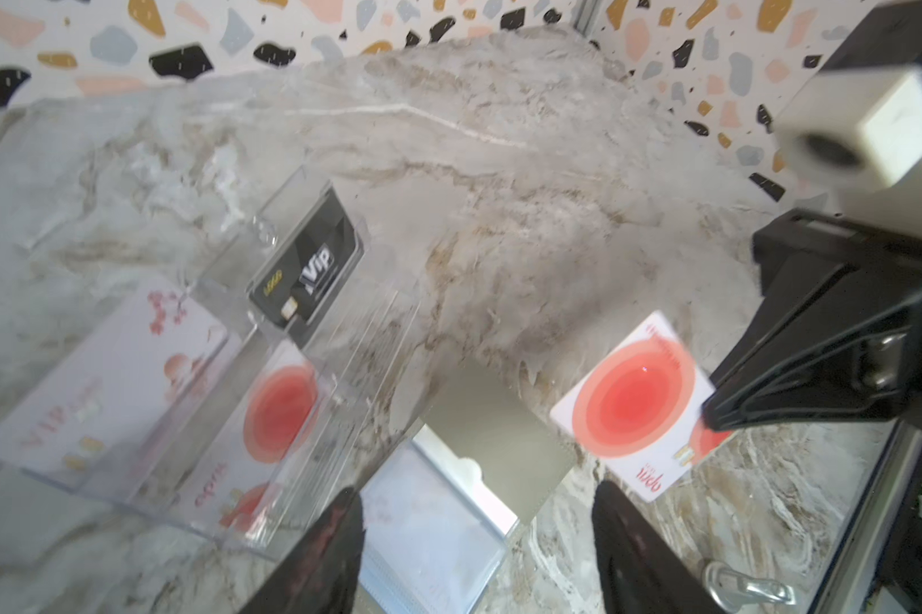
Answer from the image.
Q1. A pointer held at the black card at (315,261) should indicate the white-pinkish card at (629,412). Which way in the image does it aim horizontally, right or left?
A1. right

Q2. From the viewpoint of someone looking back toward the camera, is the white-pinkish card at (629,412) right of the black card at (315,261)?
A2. no

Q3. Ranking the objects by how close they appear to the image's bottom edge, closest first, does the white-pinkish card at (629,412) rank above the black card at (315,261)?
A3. yes

